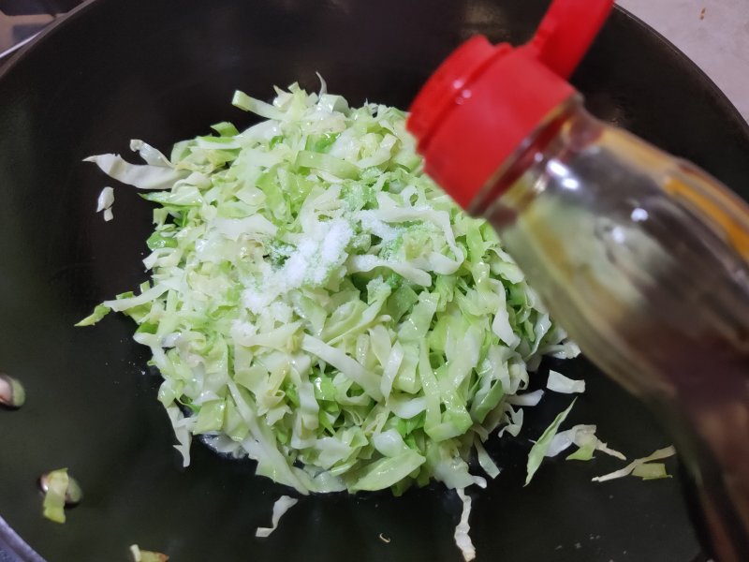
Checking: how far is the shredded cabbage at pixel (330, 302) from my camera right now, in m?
around 0.309 metres
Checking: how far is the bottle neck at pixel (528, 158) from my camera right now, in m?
around 0.190 metres
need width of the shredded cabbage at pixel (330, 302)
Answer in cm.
around 17.8 centimetres
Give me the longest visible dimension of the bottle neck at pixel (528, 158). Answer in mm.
around 33 millimetres
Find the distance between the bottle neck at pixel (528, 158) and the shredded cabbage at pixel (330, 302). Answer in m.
around 0.132 metres
